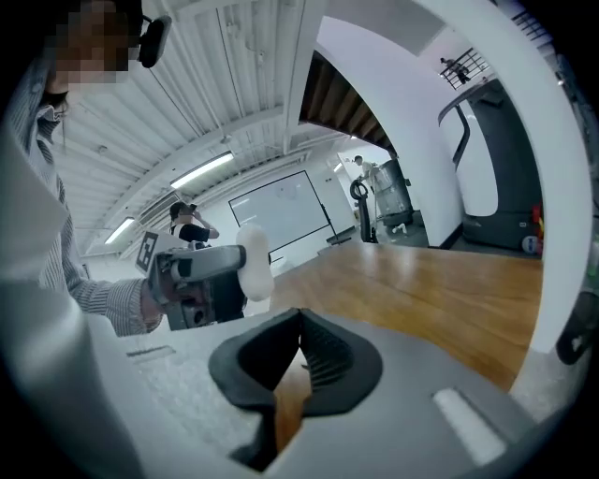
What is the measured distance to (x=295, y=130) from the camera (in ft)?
7.362

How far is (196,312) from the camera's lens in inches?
4.81

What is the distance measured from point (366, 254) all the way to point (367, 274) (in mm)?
183

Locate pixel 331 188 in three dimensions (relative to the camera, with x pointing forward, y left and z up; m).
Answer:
(3.494, -0.810, 1.281)

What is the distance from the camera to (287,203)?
6.351 feet

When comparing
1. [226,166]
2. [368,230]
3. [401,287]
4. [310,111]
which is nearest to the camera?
[401,287]

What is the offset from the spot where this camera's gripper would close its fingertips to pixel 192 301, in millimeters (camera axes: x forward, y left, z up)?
(18, 110, -16)

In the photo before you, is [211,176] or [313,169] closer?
[211,176]

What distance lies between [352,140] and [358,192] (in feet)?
10.343

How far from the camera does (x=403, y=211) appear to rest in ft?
6.084

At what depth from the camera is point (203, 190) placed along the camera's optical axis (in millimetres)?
3071

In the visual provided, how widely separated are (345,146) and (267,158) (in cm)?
217.0

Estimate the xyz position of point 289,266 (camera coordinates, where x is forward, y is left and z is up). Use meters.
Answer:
(3.166, 0.244, -0.641)

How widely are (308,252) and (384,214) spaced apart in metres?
1.802

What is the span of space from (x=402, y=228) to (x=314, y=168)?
8.764 ft

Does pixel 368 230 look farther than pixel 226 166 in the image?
No

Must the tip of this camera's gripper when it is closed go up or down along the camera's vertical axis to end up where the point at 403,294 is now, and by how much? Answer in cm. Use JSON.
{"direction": "down", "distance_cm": 8.2}

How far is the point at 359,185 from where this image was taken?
1143 mm

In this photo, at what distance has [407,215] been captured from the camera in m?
1.745

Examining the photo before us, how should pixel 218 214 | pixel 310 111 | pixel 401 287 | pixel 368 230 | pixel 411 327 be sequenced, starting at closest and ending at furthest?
pixel 411 327
pixel 401 287
pixel 368 230
pixel 310 111
pixel 218 214

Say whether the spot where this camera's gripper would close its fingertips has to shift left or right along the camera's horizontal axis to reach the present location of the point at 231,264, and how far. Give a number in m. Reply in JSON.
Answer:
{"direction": "left", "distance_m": 0.056}

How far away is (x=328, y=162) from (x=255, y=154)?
1.858 m

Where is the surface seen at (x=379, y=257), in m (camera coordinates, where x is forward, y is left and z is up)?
(0.522, -0.317, -0.079)

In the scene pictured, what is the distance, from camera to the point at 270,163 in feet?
9.937

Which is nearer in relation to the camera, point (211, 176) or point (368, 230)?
point (368, 230)

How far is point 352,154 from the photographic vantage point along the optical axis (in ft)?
10.577

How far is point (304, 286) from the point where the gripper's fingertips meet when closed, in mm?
515
